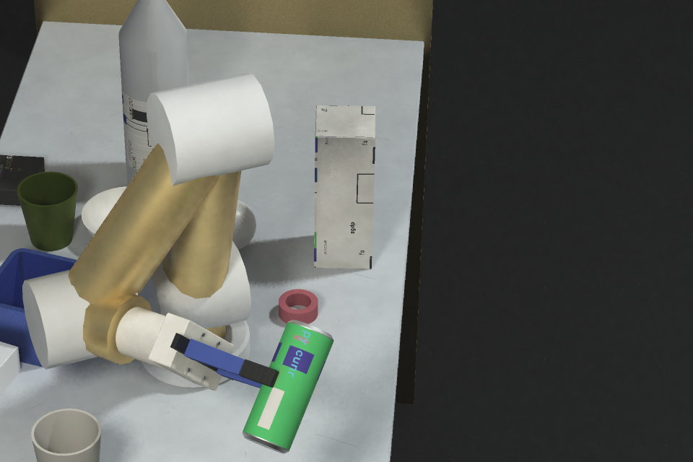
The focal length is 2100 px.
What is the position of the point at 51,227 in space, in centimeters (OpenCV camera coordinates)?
(-37.8, -0.4, 268.7)

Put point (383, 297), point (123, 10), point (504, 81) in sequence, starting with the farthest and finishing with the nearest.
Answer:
1. point (504, 81)
2. point (123, 10)
3. point (383, 297)

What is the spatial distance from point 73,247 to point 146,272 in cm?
43.6

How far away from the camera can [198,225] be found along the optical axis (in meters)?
2.340

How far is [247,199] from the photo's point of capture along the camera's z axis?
2.815 metres

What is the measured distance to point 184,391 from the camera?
2.501m

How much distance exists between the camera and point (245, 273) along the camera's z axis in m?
2.467

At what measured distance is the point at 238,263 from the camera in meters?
2.468

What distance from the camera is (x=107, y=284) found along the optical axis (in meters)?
2.301

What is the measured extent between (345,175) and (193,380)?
0.433 meters

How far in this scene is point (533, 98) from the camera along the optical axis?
434.8 centimetres

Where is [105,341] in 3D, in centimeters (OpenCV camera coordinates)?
(-26.4, 12.1, 229.5)

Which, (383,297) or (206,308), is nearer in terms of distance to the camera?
(206,308)

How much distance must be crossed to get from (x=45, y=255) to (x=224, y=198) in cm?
35.9

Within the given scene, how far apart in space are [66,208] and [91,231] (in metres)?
0.046

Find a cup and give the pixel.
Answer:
(49, 208)

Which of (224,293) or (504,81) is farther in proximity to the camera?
(504,81)

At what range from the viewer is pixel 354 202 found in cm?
263.4

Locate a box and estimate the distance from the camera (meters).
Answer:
(343,186), 2.619 meters
